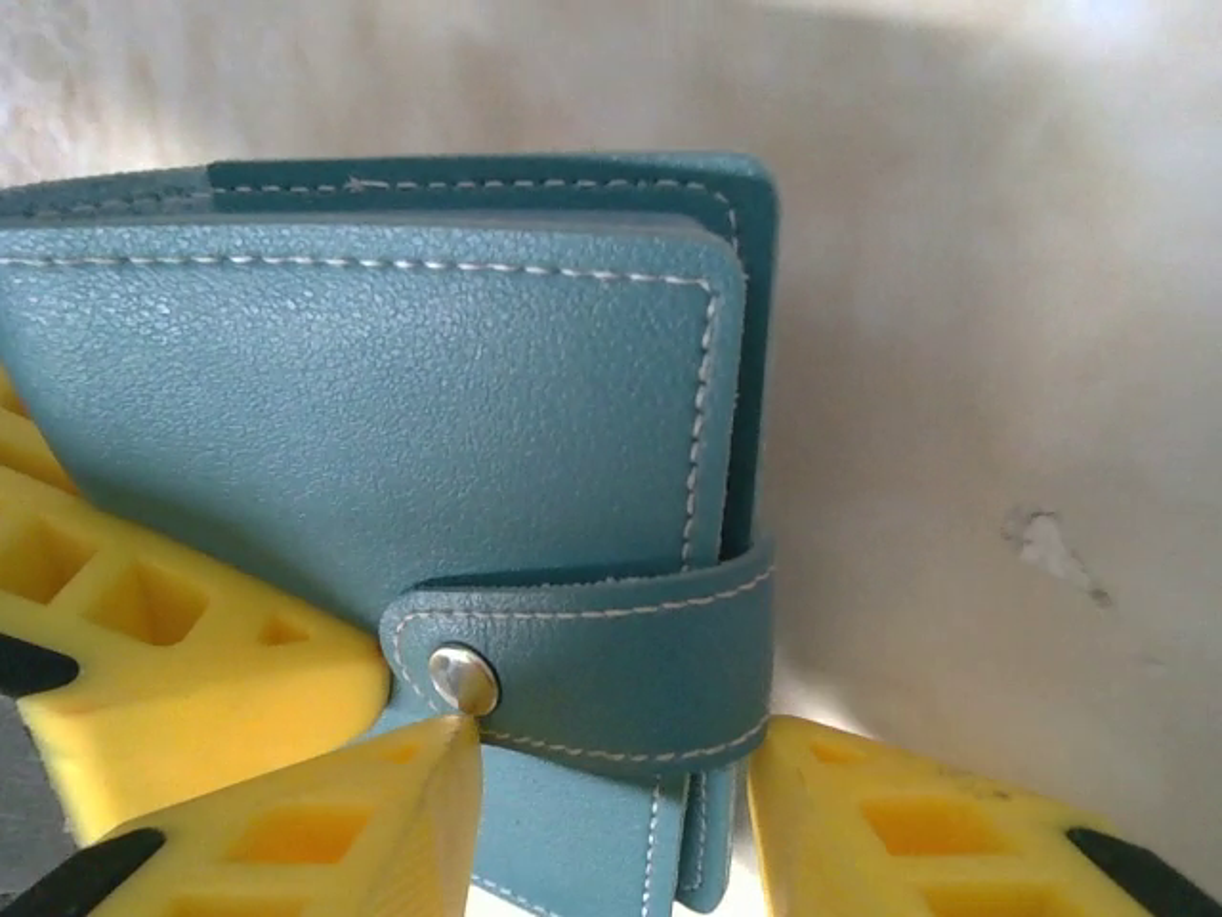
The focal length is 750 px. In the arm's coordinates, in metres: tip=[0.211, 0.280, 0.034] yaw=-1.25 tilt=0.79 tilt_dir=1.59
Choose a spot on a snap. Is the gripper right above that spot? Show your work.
Snap: at (463, 679)
Spot straight below the gripper: (616, 750)
Gap right in the image ≈ -0.009 m
Gap up in the image ≈ 0.013 m
Image right, in the arm's axes = (cos(yaw), sin(yaw)) = (cos(-1.25), sin(-1.25)) = (0.315, -0.949)
Image up, in the arm's axes = (-sin(yaw), cos(yaw)) = (0.949, 0.315)
Move = gap right × image right + gap up × image up = -0.009 × (0.315, -0.949) + 0.013 × (0.949, 0.315) = (0.010, 0.013) m
New position = tip + move = (0.211, 0.280) + (0.010, 0.013) = (0.221, 0.293) m
Length of the move = √(0.010² + 0.013²) = 0.016 m
Lined up (within 0.02 m)? 0.016 < 0.02, so yes
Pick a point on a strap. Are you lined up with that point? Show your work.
Strap: at (611, 660)
Spot straight below the gripper: (616, 750)
Gap right in the image ≈ 0.007 m
Gap up in the image ≈ 0.018 m
Image right, in the arm's axes = (cos(yaw), sin(yaw)) = (cos(-1.25), sin(-1.25)) = (0.315, -0.949)
Image up, in the arm's axes = (-sin(yaw), cos(yaw)) = (0.949, 0.315)
Move = gap right × image right + gap up × image up = 0.007 × (0.315, -0.949) + 0.018 × (0.949, 0.315) = (0.019, -0.001) m
New position = tip + move = (0.211, 0.280) + (0.019, -0.001) = (0.230, 0.279) m
Length of the move = √(0.019² + (-0.001)²) = 0.019 m
Lined up (within 0.02 m)? 0.019 < 0.02, so yes
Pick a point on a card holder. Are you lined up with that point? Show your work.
Card holder: at (382, 402)
Spot straight below the gripper: (616, 750)
Gap right in the image ≈ -0.011 m
Gap up in the image ≈ 0.045 m
Image right, in the arm's axes = (cos(yaw), sin(yaw)) = (cos(-1.25), sin(-1.25)) = (0.315, -0.949)
Image up, in the arm's axes = (-sin(yaw), cos(yaw)) = (0.949, 0.315)
Move = gap right × image right + gap up × image up = -0.011 × (0.315, -0.949) + 0.045 × (0.949, 0.315) = (0.039, 0.025) m
New position = tip + move = (0.211, 0.280) + (0.039, 0.025) = (0.250, 0.305) m
Length of the move = √(0.039² + 0.025²) = 0.046 m
Lined up (within 0.02 m)? 0.046 ≥ 0.02, so no
